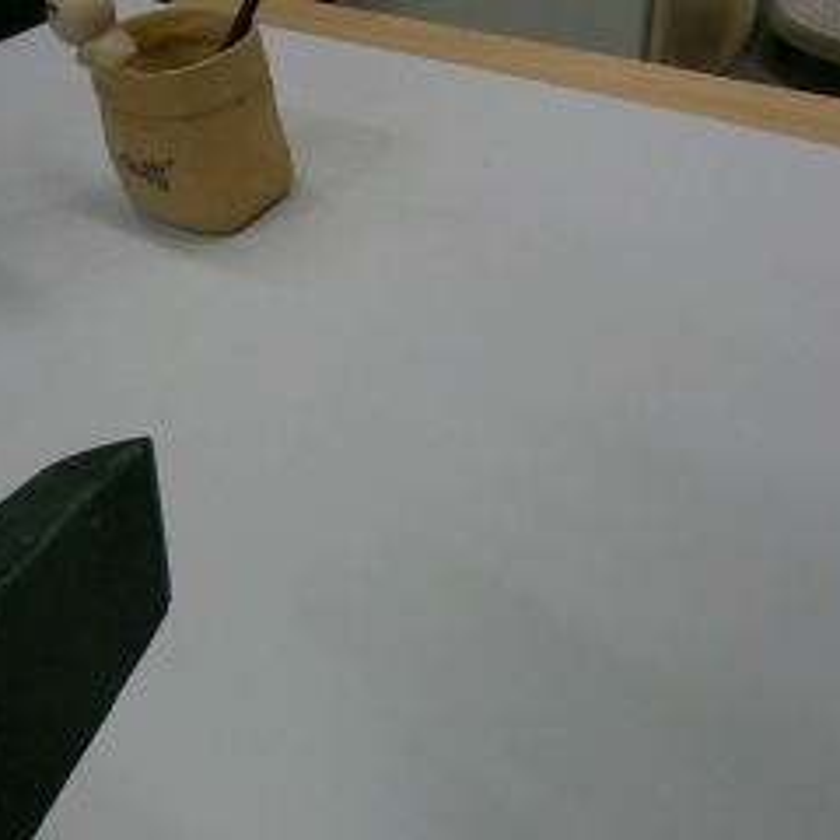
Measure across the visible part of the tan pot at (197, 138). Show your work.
Real size: about 7.6 cm
Edges: (107, 142), (273, 101)
Apparent size = sqrt((273 - 107)^2 + (142 - 101)^2) = 171 px
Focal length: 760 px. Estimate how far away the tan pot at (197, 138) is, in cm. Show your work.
Distance = focal length * real size / apparent size = 760 * 7.6 / 171 = 33.8 cm
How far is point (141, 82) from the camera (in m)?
0.301
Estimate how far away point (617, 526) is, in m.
0.226
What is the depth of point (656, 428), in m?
0.251
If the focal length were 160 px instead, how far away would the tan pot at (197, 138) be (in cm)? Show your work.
Distance = focal length * real size / apparent size = 160 * 7.6 / 171 = 7.1 cm
